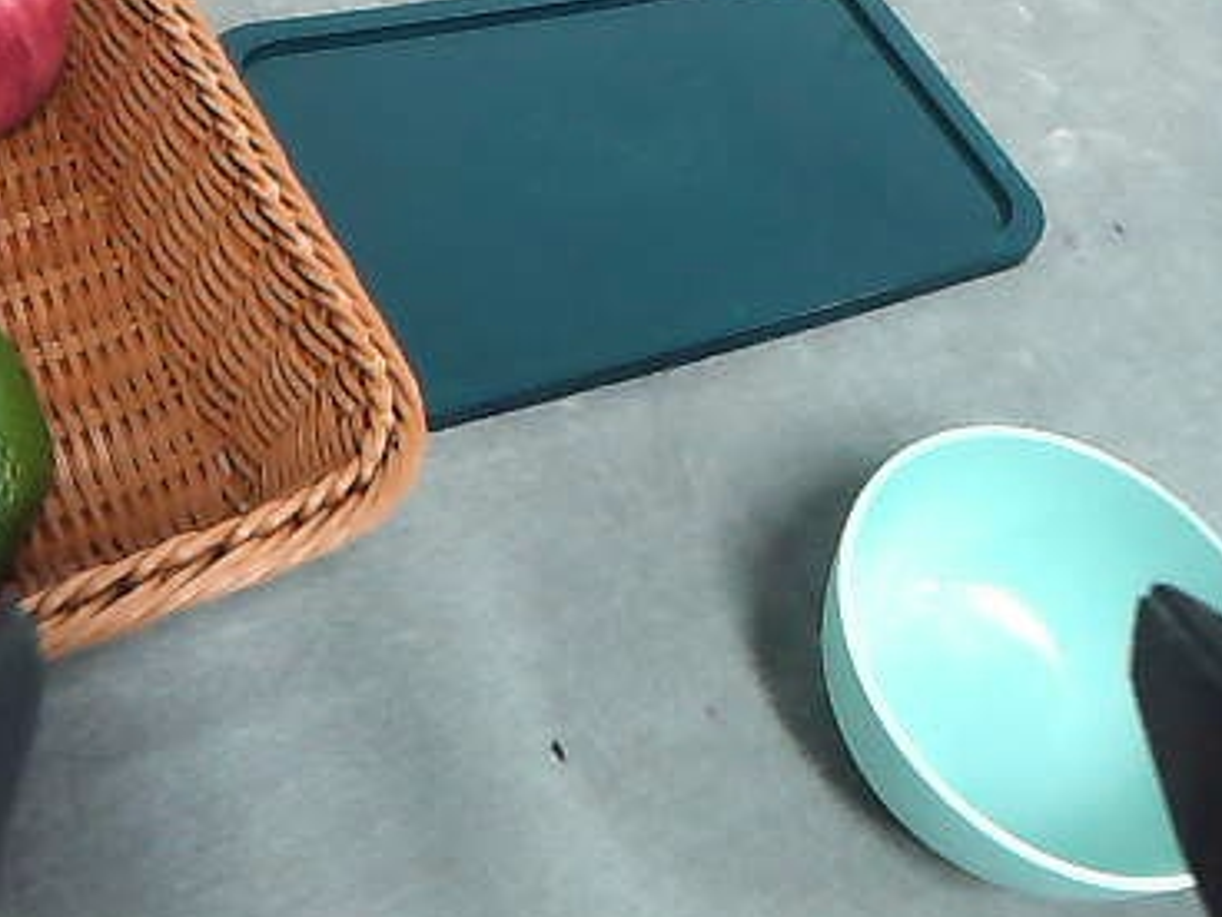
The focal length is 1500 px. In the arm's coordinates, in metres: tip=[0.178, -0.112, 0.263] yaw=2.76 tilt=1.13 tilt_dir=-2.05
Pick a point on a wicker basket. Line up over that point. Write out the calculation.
Wicker basket: at (230, 403)
Where the gripper would land: below the image
Error right in the image ≈ -0.052 m
Error up in the image ≈ 0.184 m
Image right, in the arm's axes = (cos(yaw), sin(yaw)) = (cos(2.76), sin(2.76)) = (-0.928, 0.372)
Image up, in the arm's axes = (-sin(yaw), cos(yaw)) = (-0.372, -0.928)
Move = error right × image right + error up × image up = -0.052 × (-0.928, 0.372) + 0.184 × (-0.372, -0.928) = (-0.020, -0.190) m
Goal = tip + move = (0.178, -0.112) + (-0.020, -0.190) = (0.158, -0.302) m
Length of the move = √((-0.020)² + (-0.190)²) = 0.191 m
Lined up already (within 0.02 m)? 0.191 ≥ 0.02, so no
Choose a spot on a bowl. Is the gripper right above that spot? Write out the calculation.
Bowl: at (1001, 556)
Where the gripper would land: below the image
Error right in the image ≈ 0.166 m
Error up in the image ≈ 0.173 m
Image right, in the arm's axes = (cos(yaw), sin(yaw)) = (cos(2.76), sin(2.76)) = (-0.928, 0.372)
Image up, in the arm's axes = (-sin(yaw), cos(yaw)) = (-0.372, -0.928)
Move = error right × image right + error up × image up = 0.166 × (-0.928, 0.372) + 0.173 × (-0.372, -0.928) = (-0.218, -0.099) m
Goal = tip + move = (0.178, -0.112) + (-0.218, -0.099) = (-0.040, -0.211) m
Length of the move = √((-0.218)² + (-0.099)²) = 0.239 m
Lined up (within 0.02 m)? 0.239 ≥ 0.02, so no
